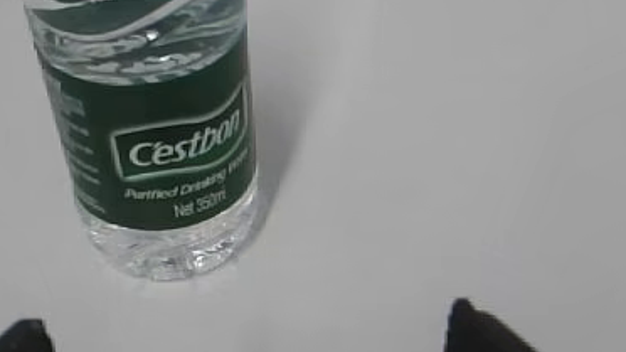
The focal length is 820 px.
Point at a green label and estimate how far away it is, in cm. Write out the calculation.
Pixel: (160, 154)
Edges: (65, 149), (252, 127)
Size in the image = √((252 - 65)² + (149 - 127)²) = 188 px
True size ≈ 5.5 cm
Distance from the camera = focal length · true size / size in the image = 820 · 5.5 / 188 = 24.0 cm
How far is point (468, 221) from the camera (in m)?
0.281
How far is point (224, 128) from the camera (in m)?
0.235
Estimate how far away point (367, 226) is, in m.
0.283
